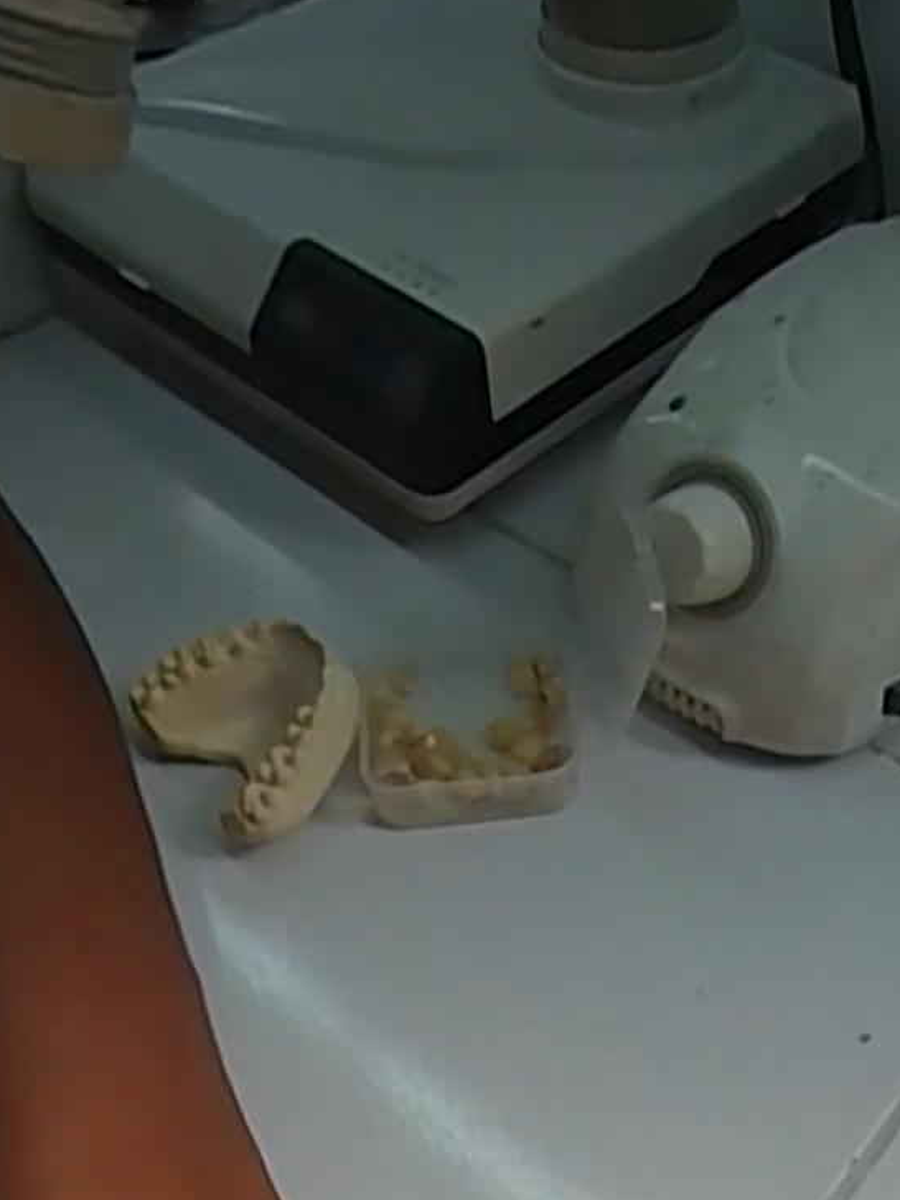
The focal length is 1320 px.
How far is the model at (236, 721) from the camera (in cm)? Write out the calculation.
Opposite edges: (168, 654), (308, 819)
Physical size ~ 5.5 cm
Size in pixels = sqrt((308 - 168)**2 + (819 - 654)**2) = 216 px
Distance = focal length * physical size / size in pixels = 1320 * 5.5 / 216 = 33.6 cm
